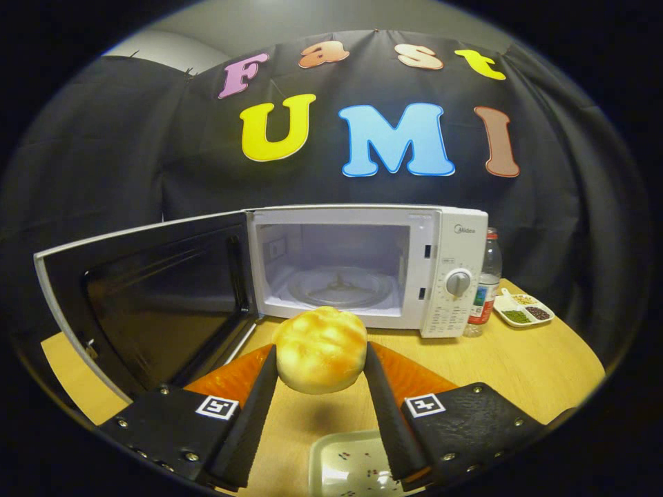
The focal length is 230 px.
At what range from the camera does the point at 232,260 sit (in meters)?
0.32

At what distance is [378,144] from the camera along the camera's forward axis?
0.61 metres

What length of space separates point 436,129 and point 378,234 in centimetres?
43.4

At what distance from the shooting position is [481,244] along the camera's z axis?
0.27 metres

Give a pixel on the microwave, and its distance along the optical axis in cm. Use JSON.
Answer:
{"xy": [358, 266], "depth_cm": 60.5}

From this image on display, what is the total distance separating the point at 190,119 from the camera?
2.403 feet

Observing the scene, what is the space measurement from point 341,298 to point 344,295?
1.7 cm

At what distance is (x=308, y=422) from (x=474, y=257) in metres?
0.33

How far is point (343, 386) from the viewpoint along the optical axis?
0.11 metres

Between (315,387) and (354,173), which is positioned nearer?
(315,387)

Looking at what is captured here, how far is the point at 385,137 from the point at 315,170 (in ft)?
0.82

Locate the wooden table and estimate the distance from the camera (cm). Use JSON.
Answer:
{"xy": [496, 366], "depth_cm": 23.0}

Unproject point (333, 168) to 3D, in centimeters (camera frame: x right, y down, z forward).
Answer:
(0.7, -28.5, 66.6)

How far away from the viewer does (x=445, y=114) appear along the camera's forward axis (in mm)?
529

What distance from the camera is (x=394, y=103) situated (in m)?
0.56

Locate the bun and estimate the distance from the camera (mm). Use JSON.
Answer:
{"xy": [321, 348], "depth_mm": 118}

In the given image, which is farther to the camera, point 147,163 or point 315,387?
point 147,163

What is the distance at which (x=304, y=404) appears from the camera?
209 millimetres

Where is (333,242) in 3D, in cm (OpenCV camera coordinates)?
(0.5, -1.8, 60.3)

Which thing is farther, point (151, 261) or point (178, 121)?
point (178, 121)
